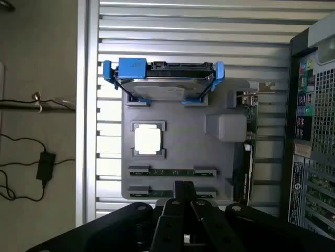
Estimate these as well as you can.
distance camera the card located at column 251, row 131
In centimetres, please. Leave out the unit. 27.8
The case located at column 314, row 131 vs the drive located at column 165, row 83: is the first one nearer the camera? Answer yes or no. no
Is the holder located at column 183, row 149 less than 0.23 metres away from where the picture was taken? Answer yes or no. no
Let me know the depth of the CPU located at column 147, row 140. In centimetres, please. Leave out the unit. 33.9
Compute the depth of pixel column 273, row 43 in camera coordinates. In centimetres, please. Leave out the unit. 35.0
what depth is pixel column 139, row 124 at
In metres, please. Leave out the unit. 0.340
